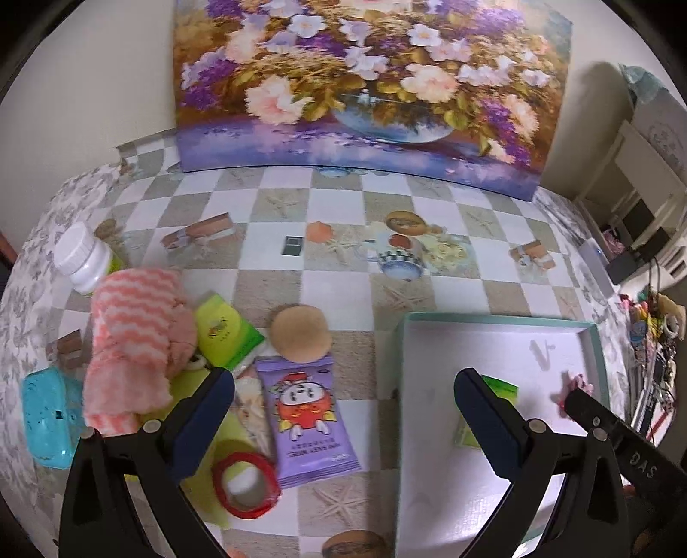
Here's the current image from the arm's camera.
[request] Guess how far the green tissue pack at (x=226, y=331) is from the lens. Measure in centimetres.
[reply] Approximately 19.6 cm.
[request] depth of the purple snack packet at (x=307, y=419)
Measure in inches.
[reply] That's 7.0 in.
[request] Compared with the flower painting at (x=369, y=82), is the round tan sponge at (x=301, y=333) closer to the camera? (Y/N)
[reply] Y
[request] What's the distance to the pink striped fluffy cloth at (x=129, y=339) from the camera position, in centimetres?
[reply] Its depth is about 12.4 cm.
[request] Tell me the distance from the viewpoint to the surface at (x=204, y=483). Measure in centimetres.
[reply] It's 14.2 cm away.
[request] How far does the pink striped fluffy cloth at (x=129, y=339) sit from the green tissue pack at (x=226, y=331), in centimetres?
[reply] roughly 8.3 cm
